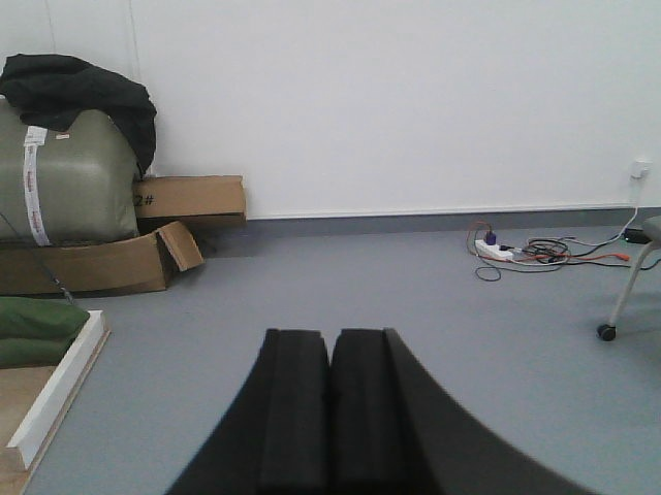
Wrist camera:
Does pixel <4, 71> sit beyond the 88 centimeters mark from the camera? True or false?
true

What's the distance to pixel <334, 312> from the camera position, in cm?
Around 191.4 centimeters.

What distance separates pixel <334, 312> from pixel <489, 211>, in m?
Looks like 1.186 meters.

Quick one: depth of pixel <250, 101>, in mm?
I'd say 2378 millimeters.

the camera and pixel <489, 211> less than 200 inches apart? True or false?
true

